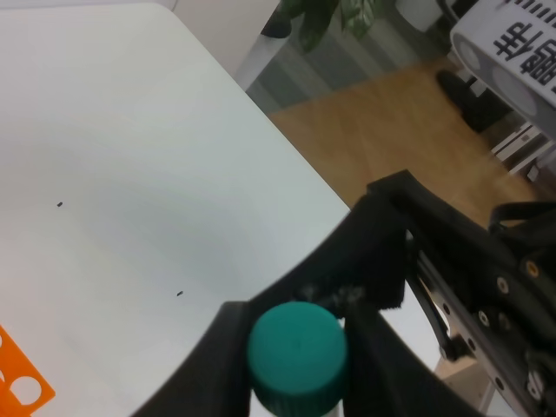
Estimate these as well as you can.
**Say the depth of pixel 130,345. Answer in cm.**
39.9

**How far is pixel 386,382 from where the picture was taken? Answer in cm.**
8.6

**Is pixel 334,177 in excess of 300 centimeters from the lens? (yes/no)**
no

**Quick one: depth of pixel 308,397? Answer in cm.**
9.8

**Compute the depth of pixel 59,23 in camera coordinates. Answer in cm.**
55.3

**Tell me how far into the scene pixel 79,192 sits, measured from the camera. Answer in cm.**
45.0

**Pixel 162,382 is how far from the camera? Answer in cm.**
39.6

